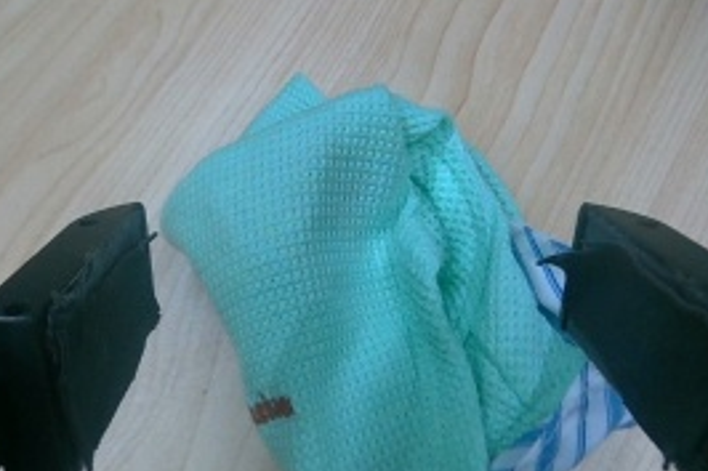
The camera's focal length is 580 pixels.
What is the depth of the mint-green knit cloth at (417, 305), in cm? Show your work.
True size ≈ 7.4 cm
Edges: (247, 386), (512, 261)
Size in the image = √((512 - 247)² + (386 - 261)²) = 293 px
Depth = focal length · true size / size in the image = 580 · 7.4 / 293 = 14.6 cm
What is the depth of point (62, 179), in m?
0.213
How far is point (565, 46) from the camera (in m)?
0.210
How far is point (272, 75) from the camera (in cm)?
21.9
